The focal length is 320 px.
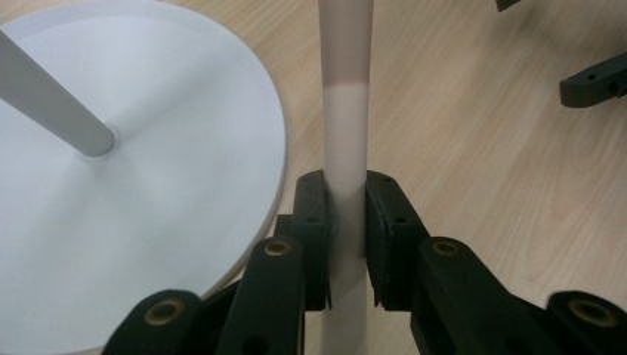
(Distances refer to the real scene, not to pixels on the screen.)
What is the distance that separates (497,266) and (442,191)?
5.2 cm

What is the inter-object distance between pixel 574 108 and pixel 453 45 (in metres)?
0.094

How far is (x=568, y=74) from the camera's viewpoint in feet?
0.752

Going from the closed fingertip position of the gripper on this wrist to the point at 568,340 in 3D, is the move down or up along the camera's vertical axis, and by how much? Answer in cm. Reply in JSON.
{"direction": "down", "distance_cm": 1.9}

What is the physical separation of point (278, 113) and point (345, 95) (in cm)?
10.9

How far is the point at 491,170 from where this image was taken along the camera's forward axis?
0.200 meters

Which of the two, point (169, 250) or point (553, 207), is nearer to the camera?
point (169, 250)

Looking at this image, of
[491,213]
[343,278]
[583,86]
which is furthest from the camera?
[491,213]

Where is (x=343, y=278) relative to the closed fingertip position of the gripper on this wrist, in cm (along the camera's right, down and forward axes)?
(-0.1, 2.2, -1.9)

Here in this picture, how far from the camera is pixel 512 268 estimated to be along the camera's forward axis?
0.597ft

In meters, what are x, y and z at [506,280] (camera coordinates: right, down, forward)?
(0.109, 0.058, 0.180)

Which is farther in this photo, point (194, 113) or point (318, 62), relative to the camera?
point (318, 62)

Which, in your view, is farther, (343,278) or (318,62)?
(318,62)

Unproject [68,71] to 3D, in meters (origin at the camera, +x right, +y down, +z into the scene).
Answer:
(-0.146, -0.063, 0.190)

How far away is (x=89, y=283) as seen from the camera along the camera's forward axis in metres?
0.154

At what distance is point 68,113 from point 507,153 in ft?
0.801

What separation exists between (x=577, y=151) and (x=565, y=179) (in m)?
0.024

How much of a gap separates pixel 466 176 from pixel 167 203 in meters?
0.174

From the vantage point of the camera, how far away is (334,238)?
0.096 metres

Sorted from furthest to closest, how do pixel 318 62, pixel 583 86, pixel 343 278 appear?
pixel 318 62 → pixel 583 86 → pixel 343 278

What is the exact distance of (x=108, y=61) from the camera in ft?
0.637

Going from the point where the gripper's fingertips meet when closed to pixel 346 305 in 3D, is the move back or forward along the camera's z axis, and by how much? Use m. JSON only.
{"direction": "back", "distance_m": 0.019}

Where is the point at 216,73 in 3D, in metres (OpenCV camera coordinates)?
(-0.060, -0.064, 0.197)

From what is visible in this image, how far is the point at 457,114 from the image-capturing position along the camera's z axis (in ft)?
0.693

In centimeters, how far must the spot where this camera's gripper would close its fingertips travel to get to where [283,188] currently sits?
7.6

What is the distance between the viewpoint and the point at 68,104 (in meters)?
0.142

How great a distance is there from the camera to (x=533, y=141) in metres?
0.209
